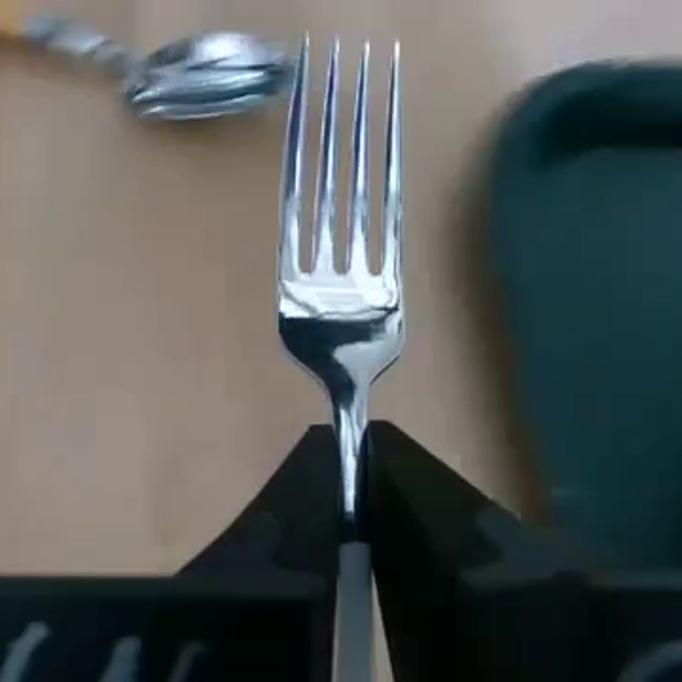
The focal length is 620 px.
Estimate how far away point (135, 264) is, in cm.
18.9
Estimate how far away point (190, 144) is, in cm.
21.1
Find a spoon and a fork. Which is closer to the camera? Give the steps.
Spoon: pixel (216, 72), depth: about 20.2 cm
Fork: pixel (319, 334), depth: about 10.7 cm
Compare the depths: 10.7 < 20.2
Answer: fork
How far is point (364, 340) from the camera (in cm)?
10.7
